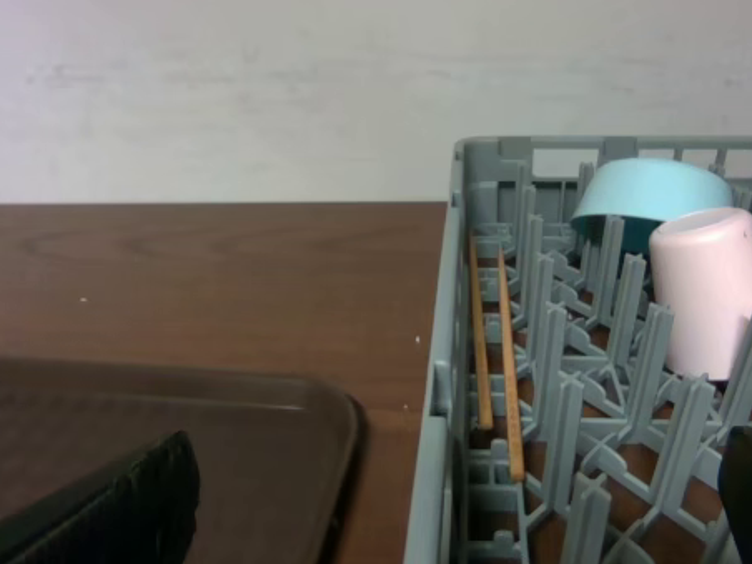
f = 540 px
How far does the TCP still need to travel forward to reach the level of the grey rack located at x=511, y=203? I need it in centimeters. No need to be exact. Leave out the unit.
43
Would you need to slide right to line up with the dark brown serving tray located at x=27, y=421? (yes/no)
No
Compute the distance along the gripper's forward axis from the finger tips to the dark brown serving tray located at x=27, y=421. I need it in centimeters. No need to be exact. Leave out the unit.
19
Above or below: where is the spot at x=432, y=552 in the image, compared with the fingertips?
Below
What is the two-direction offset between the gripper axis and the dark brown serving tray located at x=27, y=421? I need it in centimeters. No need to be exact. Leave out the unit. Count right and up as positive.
[-26, -15]
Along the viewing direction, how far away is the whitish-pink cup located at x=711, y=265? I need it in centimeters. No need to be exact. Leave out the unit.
29
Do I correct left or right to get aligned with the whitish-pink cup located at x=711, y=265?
right
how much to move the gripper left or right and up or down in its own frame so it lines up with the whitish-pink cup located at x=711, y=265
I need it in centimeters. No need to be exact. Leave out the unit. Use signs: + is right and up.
[14, -4]
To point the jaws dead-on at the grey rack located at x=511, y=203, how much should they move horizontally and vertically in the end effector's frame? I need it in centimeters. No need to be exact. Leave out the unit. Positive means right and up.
[6, -8]
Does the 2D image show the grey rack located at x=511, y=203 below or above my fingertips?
Above
